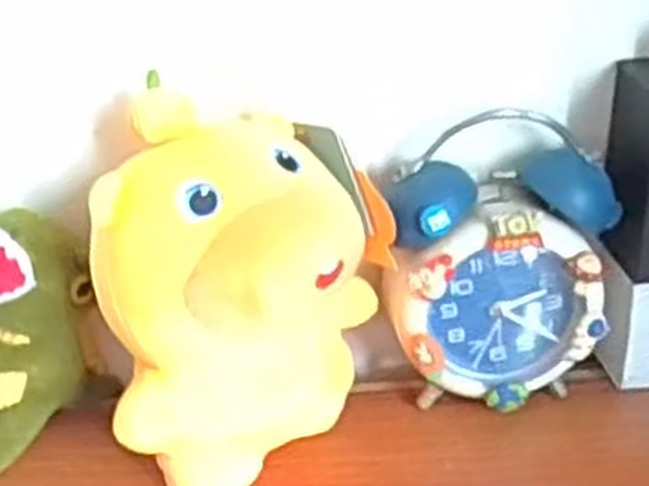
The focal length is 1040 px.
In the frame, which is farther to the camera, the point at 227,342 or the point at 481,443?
the point at 481,443

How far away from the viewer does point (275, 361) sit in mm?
436

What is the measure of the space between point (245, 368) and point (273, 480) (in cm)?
8.9

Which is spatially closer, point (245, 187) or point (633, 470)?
point (245, 187)

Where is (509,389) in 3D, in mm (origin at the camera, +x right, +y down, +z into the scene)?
(91, 73, 529)

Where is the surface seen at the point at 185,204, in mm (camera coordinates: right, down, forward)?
(-57, -16, 422)

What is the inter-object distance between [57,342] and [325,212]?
159 mm

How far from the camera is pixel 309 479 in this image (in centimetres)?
49.4

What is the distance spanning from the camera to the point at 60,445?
20.27 inches

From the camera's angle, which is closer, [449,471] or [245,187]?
[245,187]

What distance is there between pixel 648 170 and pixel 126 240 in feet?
0.791

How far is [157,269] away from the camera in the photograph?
41.7 centimetres

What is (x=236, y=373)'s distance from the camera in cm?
43.0

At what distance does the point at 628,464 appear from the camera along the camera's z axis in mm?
511

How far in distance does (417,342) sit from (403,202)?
0.068 metres

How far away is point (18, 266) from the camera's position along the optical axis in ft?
1.531

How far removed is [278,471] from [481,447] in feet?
0.327

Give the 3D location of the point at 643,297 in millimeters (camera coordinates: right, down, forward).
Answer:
(154, 27, 533)

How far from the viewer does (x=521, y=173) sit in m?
0.519

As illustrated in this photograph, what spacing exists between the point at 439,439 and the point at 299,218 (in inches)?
6.11

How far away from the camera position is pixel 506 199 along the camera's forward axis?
521mm
